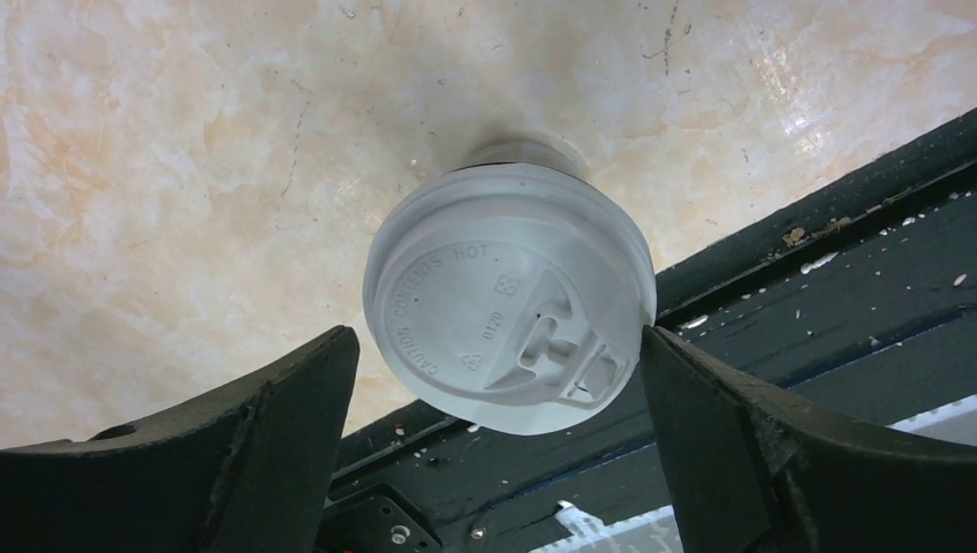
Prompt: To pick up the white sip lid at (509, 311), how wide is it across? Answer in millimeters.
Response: 84 millimeters wide.

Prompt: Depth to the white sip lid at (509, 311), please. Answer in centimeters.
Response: 14.4 centimeters or so.

